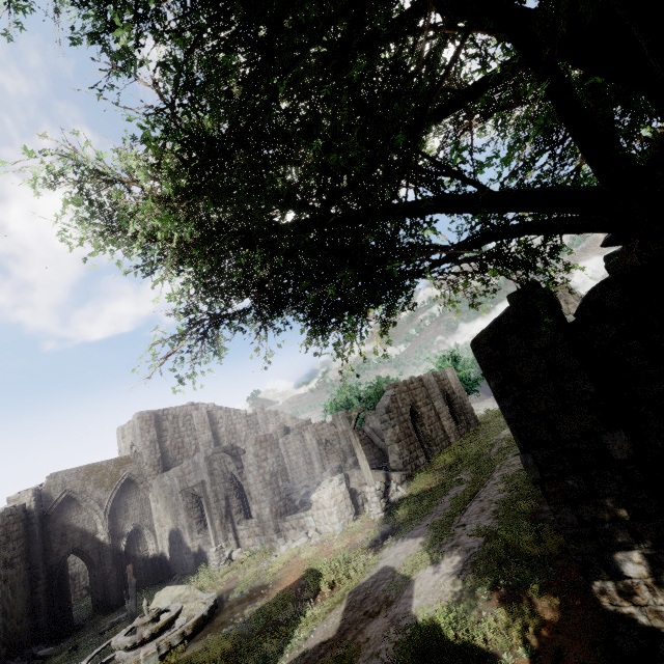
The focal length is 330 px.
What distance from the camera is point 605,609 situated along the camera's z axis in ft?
15.0

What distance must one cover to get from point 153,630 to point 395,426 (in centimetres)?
1522

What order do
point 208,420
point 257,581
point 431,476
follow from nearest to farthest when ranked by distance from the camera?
point 257,581, point 431,476, point 208,420

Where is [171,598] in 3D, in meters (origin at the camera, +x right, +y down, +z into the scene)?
(-6.78, 11.25, 14.04)

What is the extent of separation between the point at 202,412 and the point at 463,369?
2762cm

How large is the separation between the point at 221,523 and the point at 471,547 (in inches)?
687

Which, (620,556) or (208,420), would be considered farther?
(208,420)

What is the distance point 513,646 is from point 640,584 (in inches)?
88.9

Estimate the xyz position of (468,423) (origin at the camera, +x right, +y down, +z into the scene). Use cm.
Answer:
(1210, 815, 2945)

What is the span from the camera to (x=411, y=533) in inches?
436

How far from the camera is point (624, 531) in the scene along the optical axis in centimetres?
444

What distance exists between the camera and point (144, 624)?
1070 centimetres

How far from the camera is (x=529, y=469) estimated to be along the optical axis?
5.12 m

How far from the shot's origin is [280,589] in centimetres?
1111

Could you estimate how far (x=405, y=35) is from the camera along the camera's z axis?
6.91 ft

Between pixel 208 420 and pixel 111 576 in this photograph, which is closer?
pixel 111 576

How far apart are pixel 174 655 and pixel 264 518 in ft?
29.0

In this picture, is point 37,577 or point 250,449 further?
point 37,577

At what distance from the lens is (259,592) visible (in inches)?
454

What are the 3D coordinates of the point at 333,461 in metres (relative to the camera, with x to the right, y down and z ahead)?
(0.16, 13.30, 34.19)

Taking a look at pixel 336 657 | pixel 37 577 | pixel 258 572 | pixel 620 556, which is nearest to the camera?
pixel 620 556

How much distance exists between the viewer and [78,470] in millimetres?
24641

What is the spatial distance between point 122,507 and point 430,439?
24.2m
